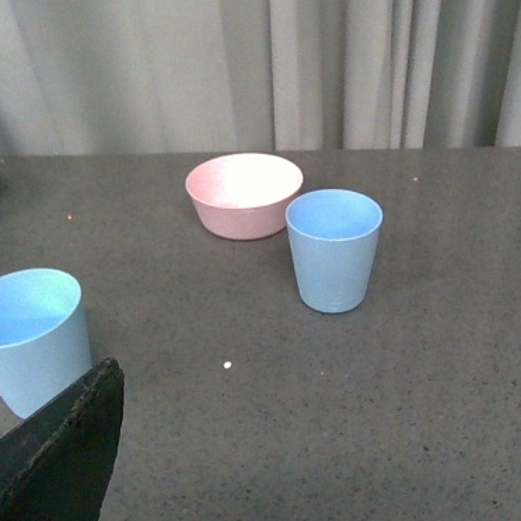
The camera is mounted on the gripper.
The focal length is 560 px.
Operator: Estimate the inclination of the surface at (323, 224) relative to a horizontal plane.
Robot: Approx. 68°.
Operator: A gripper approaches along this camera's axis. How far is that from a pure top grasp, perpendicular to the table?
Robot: Approx. 56°.
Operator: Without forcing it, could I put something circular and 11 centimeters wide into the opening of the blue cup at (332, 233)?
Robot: No.
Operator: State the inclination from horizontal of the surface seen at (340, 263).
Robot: Approx. 81°.
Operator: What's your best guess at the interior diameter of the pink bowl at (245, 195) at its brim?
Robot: Approx. 12 centimeters.
